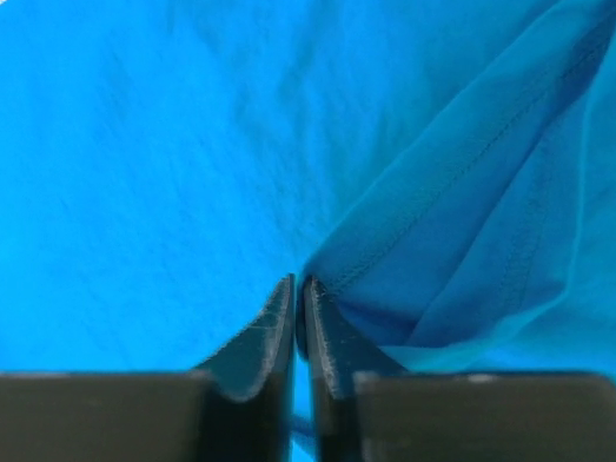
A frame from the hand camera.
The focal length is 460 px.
depth of the point at column 174, row 219: 198 mm.
farther from camera (the point at column 67, row 202 vs the point at column 424, row 270): The point at column 67, row 202.
sensor-to-point at column 73, row 274 distance: 231 mm.
measured depth of the point at column 357, row 138: 158 mm.
estimated depth of the point at column 337, row 91: 156 mm.
